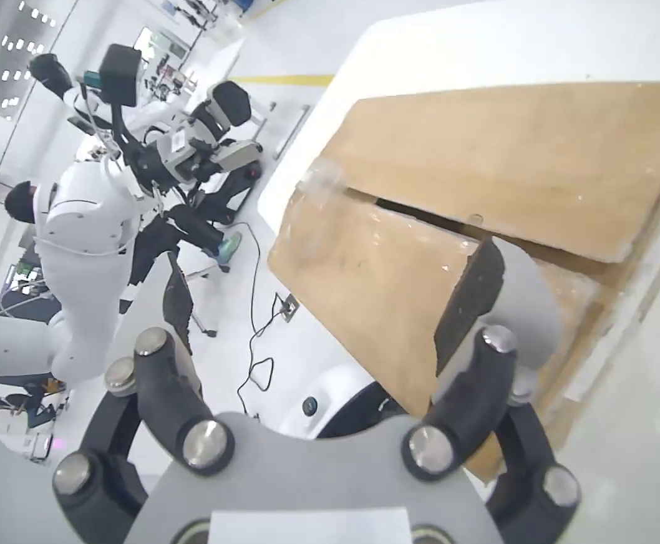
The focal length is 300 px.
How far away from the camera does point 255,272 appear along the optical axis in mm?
1936

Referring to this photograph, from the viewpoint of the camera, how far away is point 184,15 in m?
4.769

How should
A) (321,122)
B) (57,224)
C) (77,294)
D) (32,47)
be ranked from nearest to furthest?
(57,224) < (77,294) < (321,122) < (32,47)

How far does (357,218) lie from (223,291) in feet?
6.726

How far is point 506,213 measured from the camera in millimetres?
182

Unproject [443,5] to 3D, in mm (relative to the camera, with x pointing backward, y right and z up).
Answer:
(-1434, 611, 1432)

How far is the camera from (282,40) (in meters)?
3.139

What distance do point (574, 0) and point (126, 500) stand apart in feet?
2.079

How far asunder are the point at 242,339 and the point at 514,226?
1792mm

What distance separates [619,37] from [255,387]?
5.579 ft

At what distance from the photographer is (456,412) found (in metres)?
0.069

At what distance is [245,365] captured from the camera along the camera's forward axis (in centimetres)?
169.3

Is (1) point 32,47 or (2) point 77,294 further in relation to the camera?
(1) point 32,47

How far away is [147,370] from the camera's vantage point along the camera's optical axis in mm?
75

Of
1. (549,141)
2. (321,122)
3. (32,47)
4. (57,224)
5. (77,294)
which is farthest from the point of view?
(32,47)

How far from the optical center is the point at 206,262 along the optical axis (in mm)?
2445

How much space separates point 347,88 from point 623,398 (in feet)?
2.475

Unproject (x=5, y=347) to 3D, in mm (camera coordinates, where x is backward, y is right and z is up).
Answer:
(-340, -397, -94)

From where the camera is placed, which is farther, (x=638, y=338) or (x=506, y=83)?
(x=506, y=83)

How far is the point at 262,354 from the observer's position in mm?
1611

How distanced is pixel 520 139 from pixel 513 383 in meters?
0.183

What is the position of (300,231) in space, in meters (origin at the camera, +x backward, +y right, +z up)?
(-0.347, -0.039, 0.047)

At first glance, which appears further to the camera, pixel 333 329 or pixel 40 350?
pixel 40 350
